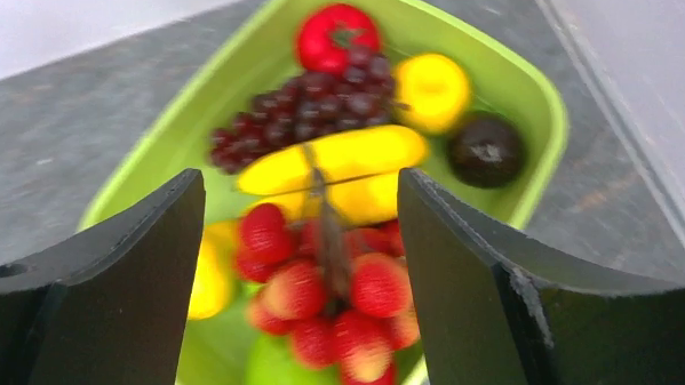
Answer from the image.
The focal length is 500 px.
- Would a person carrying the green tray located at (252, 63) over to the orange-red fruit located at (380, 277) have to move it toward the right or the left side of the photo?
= right
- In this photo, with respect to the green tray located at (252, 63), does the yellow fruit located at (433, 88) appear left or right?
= right
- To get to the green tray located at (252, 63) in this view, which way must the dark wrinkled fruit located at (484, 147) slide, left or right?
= left
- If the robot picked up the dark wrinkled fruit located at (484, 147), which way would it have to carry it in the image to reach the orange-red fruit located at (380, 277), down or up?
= down
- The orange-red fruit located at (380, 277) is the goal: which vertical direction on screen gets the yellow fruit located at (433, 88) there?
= down
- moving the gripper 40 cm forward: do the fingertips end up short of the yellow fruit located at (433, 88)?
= No.
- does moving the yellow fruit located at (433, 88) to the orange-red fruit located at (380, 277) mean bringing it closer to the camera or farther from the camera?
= closer
